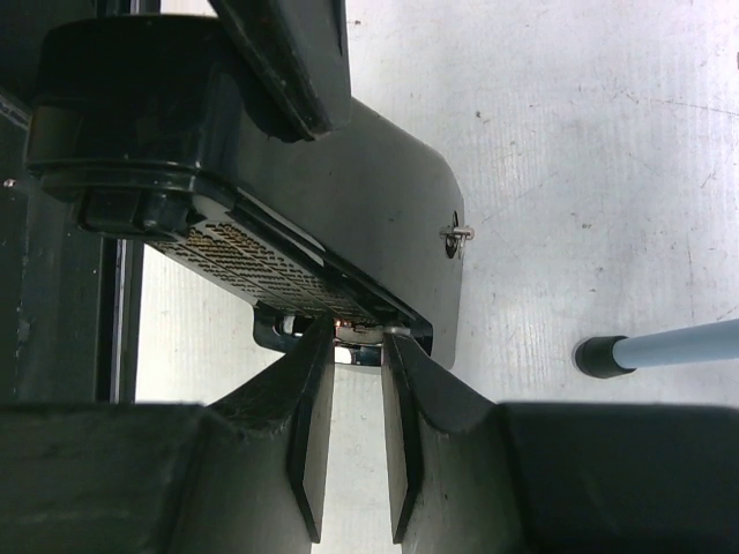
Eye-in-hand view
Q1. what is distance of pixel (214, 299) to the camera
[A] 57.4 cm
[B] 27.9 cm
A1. B

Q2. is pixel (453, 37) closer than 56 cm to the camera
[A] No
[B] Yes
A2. B

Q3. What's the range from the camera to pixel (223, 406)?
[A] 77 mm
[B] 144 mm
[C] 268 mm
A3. A

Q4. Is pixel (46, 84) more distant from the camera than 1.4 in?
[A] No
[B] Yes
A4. B

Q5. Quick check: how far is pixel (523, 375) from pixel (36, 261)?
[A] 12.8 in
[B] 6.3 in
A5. A

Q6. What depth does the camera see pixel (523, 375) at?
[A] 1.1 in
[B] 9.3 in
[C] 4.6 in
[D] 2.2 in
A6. B

